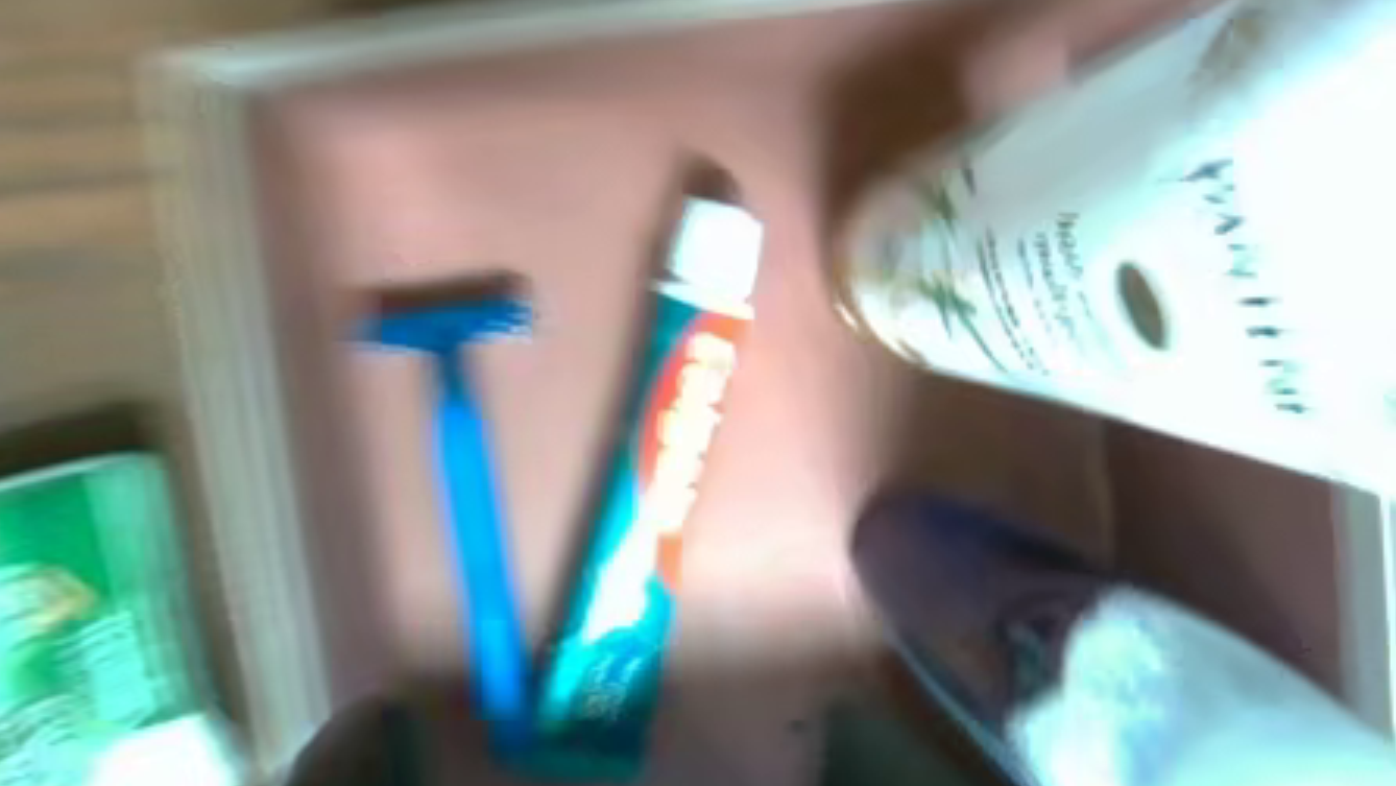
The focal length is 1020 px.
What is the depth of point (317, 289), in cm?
23.0
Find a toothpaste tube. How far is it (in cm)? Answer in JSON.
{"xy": [599, 696], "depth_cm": 25.9}
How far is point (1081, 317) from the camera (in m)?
0.15
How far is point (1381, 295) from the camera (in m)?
0.10
